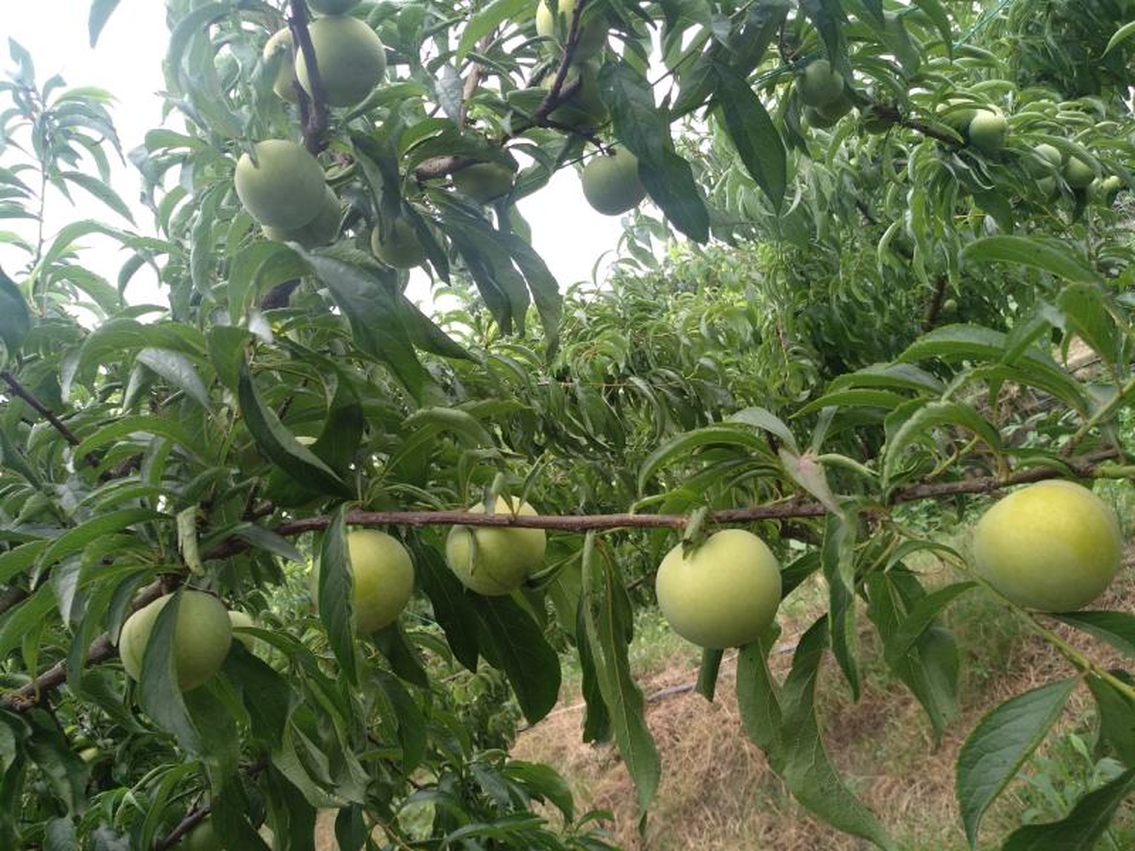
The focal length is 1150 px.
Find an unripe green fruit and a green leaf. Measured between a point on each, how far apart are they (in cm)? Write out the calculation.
Unripe green fruit: pixel (1049, 546), depth ≈ 38.1 cm
Green leaf: pixel (616, 671), depth ≈ 44.8 cm
Difference across the image ≈ 15.1 cm
Depth difference = 44.8 - 38.1 = 6.7 cm
Straight-line distance = √(difference across the image² + depth difference²) = √(15.1² + 6.7²) = 16.5 cm
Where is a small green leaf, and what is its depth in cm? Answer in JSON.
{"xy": [338, 593], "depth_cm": 40.9}
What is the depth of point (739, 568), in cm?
42.1
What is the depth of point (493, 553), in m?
0.452
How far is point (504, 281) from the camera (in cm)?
53.5
